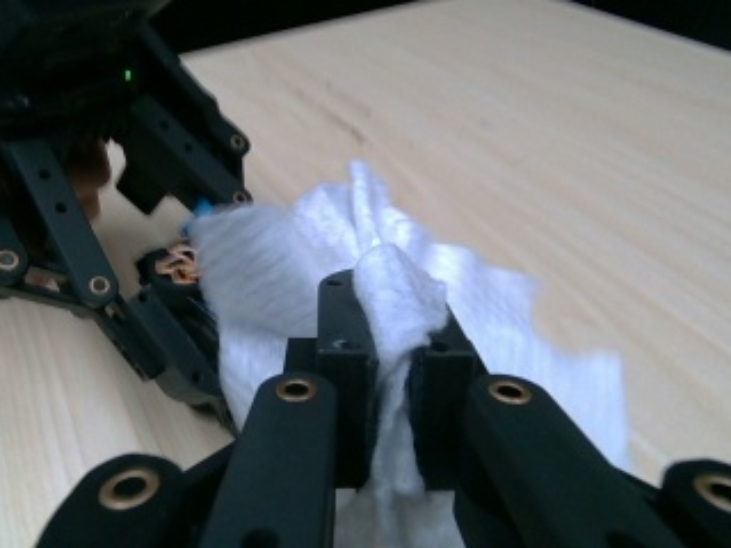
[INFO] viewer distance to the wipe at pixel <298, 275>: 4.7 inches
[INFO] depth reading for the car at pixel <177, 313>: 5.3 inches
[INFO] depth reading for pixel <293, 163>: 11.7 inches
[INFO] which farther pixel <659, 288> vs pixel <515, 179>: pixel <515, 179>
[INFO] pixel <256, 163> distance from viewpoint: 11.6 inches
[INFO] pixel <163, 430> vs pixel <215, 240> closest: pixel <215, 240>
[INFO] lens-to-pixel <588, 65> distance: 16.4 inches
